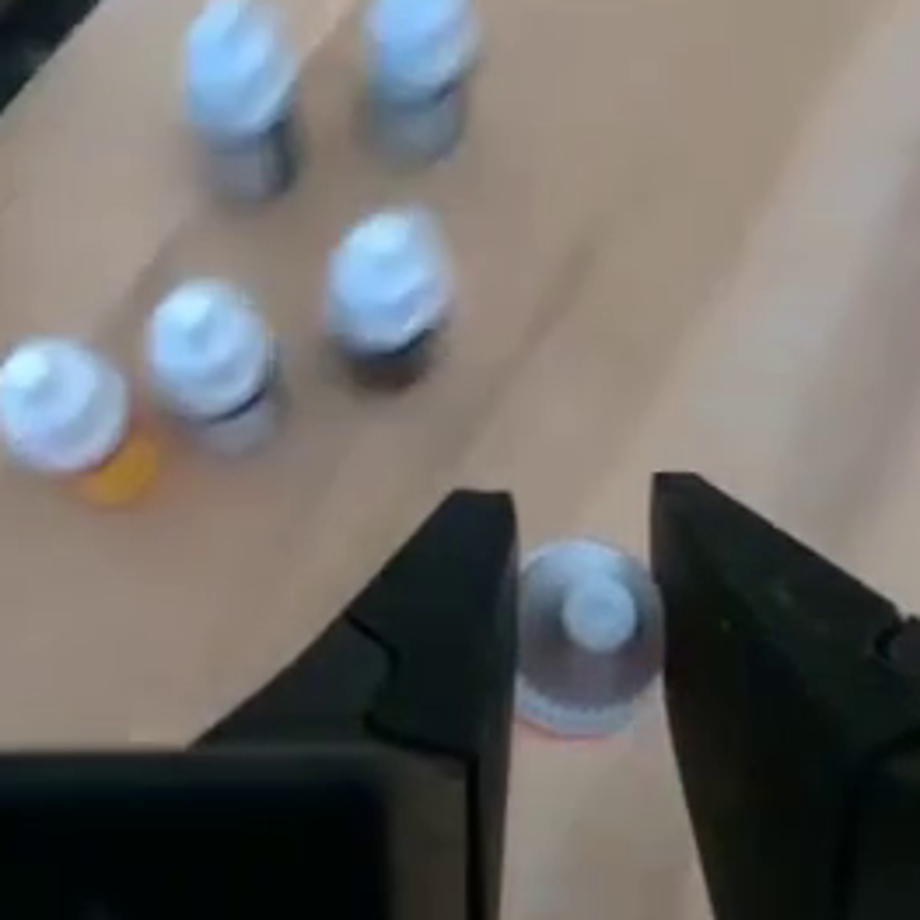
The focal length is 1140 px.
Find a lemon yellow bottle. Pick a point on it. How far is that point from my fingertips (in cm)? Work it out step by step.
Where the fingertips would meet: pixel (581, 516), depth ≈ 10.9 cm
Lemon yellow bottle: pixel (71, 435), depth ≈ 16.7 cm
Ahead = object depth - fingertip depth = 16.7 - 10.9 = 5.8 cm
Right of the fingertips ≈ -6.9 cm
Down from the fingertips ≈ -0.2 cm
Distance = √(ahead² + right² + down²) = √(5.8² + (-6.9)² + (-0.2)²) = 9.0 cm
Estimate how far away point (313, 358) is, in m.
0.209
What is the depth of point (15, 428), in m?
0.166
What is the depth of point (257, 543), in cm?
19.7
